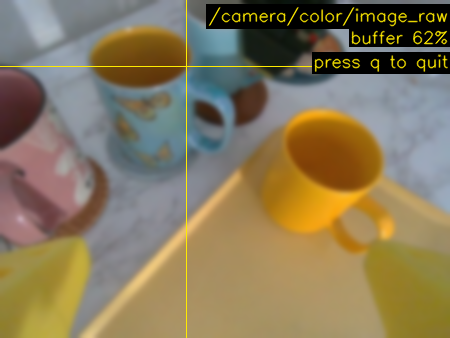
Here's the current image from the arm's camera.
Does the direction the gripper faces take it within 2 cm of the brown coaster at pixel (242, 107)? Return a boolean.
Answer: false
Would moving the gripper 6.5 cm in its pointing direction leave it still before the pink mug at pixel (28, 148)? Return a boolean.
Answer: true
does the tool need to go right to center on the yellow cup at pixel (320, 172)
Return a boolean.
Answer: true
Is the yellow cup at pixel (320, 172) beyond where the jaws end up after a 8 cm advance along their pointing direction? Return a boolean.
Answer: true
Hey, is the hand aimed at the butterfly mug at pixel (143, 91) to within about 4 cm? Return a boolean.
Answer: false
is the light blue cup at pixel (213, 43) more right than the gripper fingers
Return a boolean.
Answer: false
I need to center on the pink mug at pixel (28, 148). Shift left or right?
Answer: left
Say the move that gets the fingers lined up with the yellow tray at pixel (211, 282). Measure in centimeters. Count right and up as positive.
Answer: (-1.4, -13.8)
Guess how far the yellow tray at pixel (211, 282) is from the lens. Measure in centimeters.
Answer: 24.6
